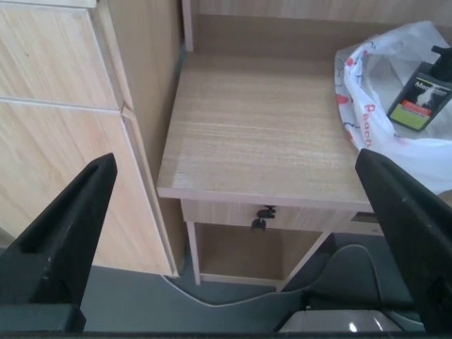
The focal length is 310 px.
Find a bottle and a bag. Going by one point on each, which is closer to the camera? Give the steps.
Bottle: at (430, 88), depth: about 46.0 cm
Bag: at (437, 153), depth: about 38.7 cm
Depths: 38.7 < 46.0
Closer to the camera: bag
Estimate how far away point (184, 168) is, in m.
0.47
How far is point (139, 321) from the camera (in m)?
1.02
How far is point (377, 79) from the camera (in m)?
0.59
